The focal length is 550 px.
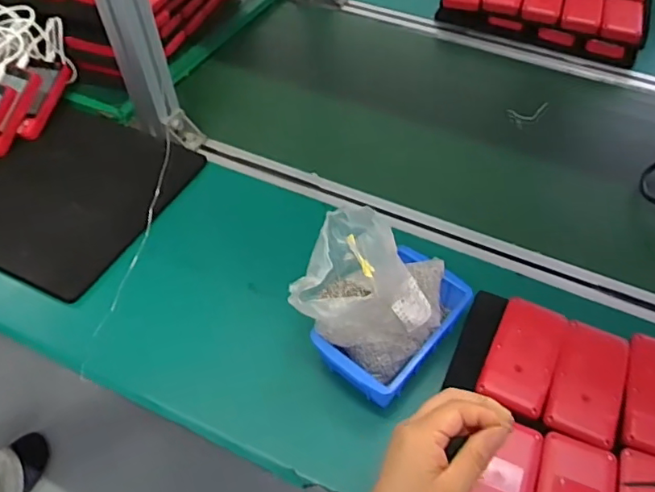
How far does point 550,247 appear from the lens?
2.652 ft

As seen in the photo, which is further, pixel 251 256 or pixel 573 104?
pixel 573 104

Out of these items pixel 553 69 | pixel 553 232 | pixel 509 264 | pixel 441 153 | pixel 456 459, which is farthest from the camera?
pixel 441 153

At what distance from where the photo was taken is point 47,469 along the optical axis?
1260 mm

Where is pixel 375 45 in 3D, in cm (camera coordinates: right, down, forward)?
(9.1, -37.9, 102.9)

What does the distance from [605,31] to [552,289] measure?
514 millimetres

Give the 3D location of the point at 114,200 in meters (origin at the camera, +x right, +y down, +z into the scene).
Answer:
(-0.261, -0.056, 0.691)

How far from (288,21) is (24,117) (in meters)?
0.514

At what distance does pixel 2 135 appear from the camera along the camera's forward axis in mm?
733

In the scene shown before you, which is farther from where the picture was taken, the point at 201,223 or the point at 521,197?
the point at 521,197

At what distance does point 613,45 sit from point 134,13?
0.726m

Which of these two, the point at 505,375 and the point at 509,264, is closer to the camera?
the point at 505,375

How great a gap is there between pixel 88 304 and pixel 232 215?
0.197 metres

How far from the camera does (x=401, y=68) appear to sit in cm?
102.7

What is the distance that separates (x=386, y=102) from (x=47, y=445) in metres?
1.065

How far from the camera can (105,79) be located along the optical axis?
2.733 feet

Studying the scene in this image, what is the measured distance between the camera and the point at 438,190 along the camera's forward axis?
3.276 ft

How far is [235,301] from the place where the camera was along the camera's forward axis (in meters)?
0.647

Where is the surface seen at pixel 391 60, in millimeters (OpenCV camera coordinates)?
(121, -351, 1028)

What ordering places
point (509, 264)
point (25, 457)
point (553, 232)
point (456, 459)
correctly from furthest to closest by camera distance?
point (25, 457)
point (553, 232)
point (509, 264)
point (456, 459)

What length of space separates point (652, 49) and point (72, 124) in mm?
992

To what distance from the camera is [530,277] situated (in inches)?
24.08

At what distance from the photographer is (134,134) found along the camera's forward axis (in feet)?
2.483
